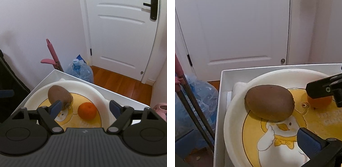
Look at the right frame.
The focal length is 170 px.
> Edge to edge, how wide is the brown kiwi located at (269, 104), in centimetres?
6.7 centimeters
